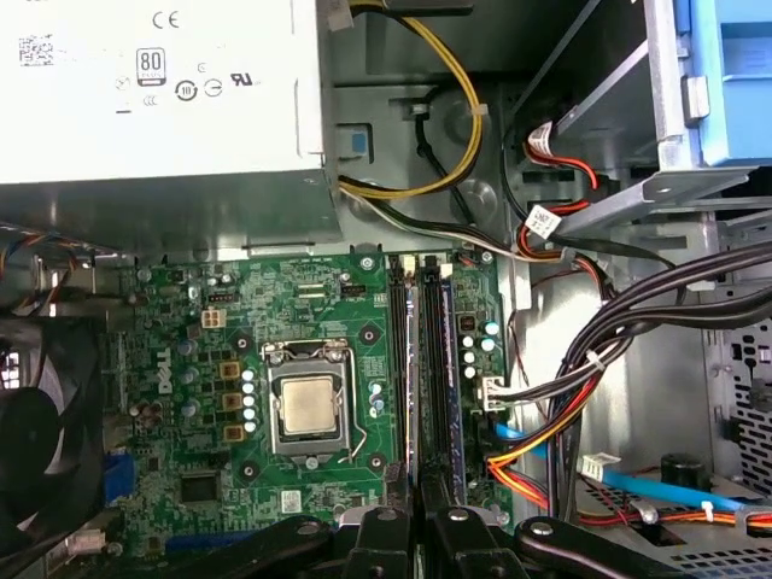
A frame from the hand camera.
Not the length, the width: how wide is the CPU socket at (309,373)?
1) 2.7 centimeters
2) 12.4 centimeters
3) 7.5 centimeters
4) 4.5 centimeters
4)
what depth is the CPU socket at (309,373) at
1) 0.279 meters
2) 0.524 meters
1)
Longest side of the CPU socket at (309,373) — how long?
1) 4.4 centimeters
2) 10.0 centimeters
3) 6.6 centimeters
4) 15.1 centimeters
3)
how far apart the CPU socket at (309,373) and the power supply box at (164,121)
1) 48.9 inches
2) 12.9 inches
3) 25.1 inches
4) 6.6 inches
4)
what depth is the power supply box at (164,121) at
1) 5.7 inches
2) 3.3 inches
1)
